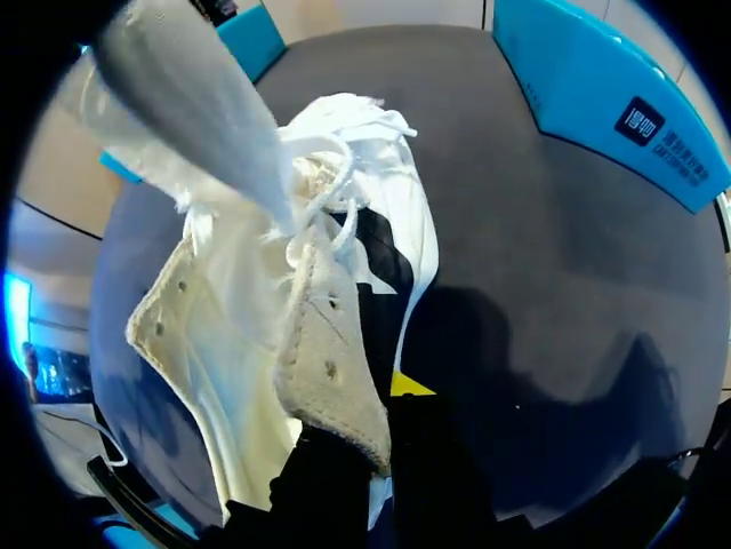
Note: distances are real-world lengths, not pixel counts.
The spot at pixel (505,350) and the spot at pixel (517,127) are 20.5 centimeters apart.
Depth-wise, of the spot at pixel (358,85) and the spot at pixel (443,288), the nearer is the spot at pixel (443,288).
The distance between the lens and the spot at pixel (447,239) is 16.1 centimeters.
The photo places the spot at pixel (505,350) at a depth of 14.0 centimeters.
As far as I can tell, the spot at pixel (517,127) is 17.2 centimeters from the camera.
